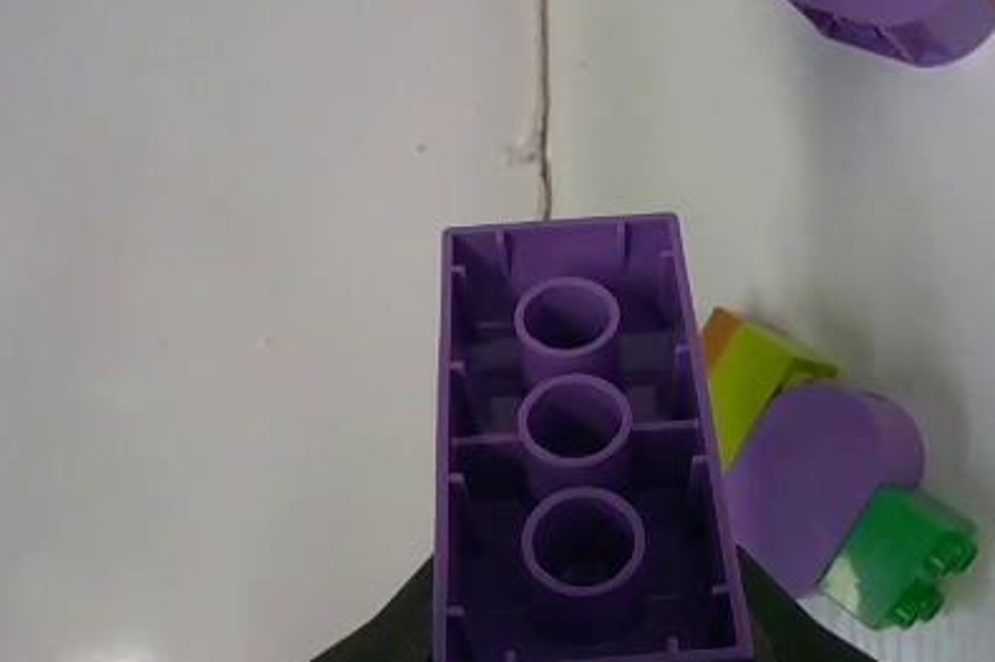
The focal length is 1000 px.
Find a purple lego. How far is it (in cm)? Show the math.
Location: (583, 542)
Edges: (439, 461), (713, 438)
Size in pixels = √((713 - 439)² + (461 - 438)²) = 275 px
True size ≈ 3.1 cm
Depth = focal length · true size / size in pixels = 1000 · 3.1 / 275 = 11.3 cm
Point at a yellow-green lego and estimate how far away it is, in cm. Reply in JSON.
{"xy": [751, 361], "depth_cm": 27.1}
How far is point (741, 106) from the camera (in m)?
0.312
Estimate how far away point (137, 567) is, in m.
0.485
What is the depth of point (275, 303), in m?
0.433
